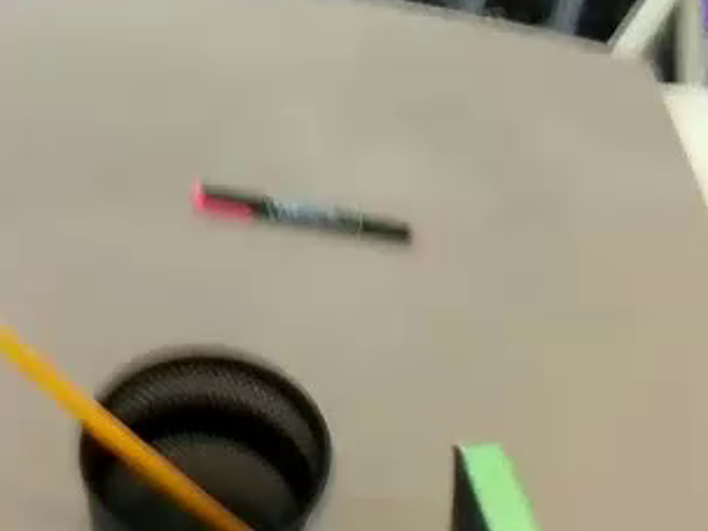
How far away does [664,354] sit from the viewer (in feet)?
1.57

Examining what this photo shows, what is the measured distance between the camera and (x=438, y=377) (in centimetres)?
43.8

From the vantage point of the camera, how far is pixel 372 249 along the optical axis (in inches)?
19.72

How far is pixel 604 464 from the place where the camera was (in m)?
0.42

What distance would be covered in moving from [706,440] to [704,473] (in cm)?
2.3

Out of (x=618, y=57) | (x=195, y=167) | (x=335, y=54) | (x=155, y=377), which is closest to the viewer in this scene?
(x=155, y=377)

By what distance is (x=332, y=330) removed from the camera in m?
0.45

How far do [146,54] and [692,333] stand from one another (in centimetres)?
43.4

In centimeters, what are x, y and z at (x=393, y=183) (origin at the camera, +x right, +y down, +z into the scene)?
(2.6, -5.2, 54.9)

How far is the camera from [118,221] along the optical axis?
1.575 feet

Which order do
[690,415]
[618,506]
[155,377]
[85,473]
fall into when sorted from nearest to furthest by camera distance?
[85,473] → [155,377] → [618,506] → [690,415]

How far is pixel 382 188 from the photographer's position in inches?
21.41

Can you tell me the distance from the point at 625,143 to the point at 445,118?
14.8 centimetres

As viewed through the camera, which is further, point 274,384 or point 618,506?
point 618,506

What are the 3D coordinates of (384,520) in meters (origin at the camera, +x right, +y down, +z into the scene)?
(0.016, 0.114, 0.372)

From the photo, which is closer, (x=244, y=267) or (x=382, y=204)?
(x=244, y=267)

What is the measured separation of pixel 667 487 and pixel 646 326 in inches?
4.46

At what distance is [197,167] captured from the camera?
529 mm

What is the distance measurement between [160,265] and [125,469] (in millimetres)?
178

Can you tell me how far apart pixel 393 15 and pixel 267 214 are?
303 millimetres

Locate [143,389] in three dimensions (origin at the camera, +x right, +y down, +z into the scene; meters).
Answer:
(-0.073, 0.044, 0.292)

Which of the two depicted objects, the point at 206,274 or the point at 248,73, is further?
the point at 248,73

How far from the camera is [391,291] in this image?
478mm
